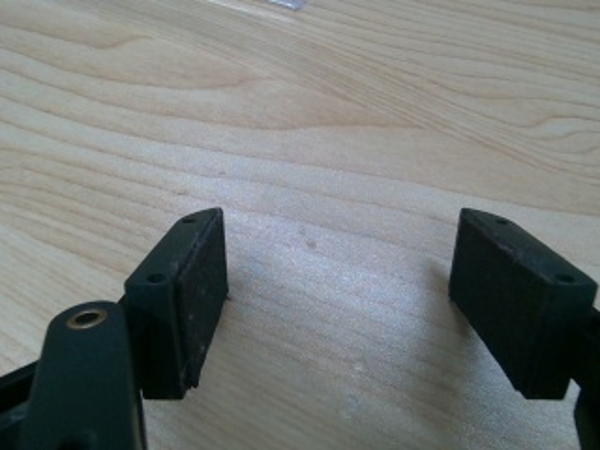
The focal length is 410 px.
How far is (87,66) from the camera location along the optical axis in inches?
5.98

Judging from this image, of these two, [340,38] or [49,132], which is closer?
[49,132]

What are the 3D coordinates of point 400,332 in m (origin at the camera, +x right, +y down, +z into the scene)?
(0.026, 0.028, 0.105)

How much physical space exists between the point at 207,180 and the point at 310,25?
8.1 cm

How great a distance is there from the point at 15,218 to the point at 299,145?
89 mm

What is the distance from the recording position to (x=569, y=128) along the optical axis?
0.445 ft

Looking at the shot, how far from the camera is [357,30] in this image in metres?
0.16

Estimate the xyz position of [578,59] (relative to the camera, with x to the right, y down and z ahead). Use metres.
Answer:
(0.105, -0.063, 0.151)

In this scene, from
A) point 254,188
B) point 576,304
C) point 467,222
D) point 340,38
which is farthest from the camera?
point 340,38

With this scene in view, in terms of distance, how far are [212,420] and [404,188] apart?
0.08 meters

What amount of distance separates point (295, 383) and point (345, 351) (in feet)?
0.05

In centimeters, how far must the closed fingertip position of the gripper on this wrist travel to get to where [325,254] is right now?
0.5

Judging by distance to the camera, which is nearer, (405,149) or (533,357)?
(533,357)

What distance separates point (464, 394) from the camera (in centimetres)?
9.7

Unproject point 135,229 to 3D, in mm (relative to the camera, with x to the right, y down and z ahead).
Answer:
(-48, 1, 120)

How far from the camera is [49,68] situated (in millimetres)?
152

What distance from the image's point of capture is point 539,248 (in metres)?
0.07

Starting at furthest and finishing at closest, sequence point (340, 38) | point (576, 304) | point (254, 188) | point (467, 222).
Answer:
point (340, 38) > point (254, 188) > point (467, 222) > point (576, 304)

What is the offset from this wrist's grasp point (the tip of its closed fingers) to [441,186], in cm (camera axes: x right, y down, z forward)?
(3.3, -1.8, 1.3)

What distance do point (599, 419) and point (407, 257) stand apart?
0.06m

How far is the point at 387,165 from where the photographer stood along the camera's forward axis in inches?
5.10

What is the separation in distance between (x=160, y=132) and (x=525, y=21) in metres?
0.15

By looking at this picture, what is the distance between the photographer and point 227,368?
3.98 inches

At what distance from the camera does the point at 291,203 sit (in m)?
0.12

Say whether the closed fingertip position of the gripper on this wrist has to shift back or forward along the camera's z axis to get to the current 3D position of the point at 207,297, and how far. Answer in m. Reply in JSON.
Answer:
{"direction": "back", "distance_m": 0.030}

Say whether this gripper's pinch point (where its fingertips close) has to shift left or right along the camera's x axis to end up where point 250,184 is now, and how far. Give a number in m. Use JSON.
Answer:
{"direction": "left", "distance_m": 0.026}
